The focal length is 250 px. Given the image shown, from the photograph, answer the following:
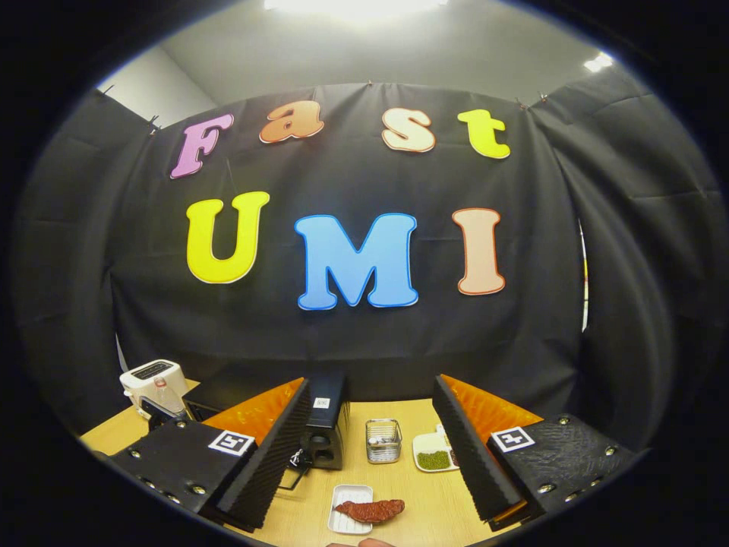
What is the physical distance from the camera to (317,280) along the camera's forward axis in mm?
630

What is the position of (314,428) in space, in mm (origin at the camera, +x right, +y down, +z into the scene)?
(-86, 295, 322)

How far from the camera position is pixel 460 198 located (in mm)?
644

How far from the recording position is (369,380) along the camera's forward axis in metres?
0.623

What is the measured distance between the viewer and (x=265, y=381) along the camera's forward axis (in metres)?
0.475

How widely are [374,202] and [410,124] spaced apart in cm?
36.4

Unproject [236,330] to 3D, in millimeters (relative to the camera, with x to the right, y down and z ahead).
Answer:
(-374, 187, 619)

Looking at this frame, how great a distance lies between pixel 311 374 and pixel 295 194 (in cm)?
55.2

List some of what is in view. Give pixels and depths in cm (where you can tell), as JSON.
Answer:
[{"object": "oven", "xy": [327, 433], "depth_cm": 32.5}, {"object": "meat", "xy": [370, 509]}]

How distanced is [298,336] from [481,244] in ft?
1.950

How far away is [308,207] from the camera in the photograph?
0.639m

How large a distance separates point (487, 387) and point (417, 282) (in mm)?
453

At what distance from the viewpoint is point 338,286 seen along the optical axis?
630mm

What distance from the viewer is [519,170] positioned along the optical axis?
641 mm

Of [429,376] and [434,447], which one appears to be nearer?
[434,447]

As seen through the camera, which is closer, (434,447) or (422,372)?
(434,447)

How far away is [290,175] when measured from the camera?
2.106 ft
